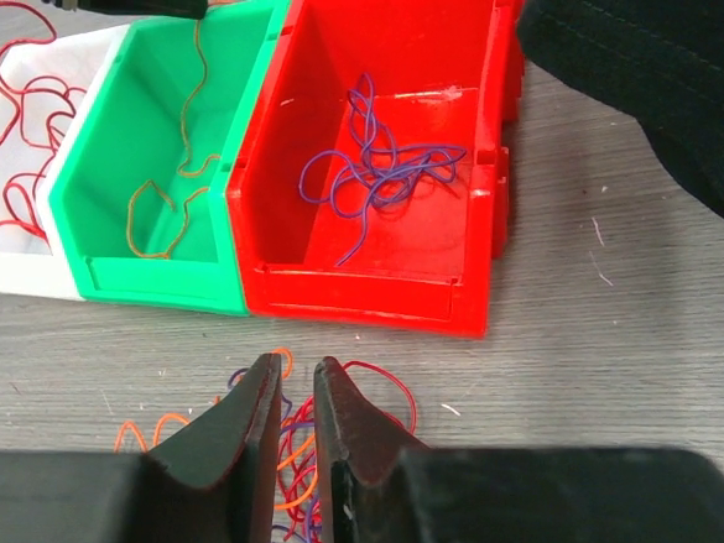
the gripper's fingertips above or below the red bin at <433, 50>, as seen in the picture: below
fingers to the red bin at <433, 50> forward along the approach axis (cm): 22.2
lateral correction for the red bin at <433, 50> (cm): 7.6 to the right
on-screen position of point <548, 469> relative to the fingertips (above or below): below
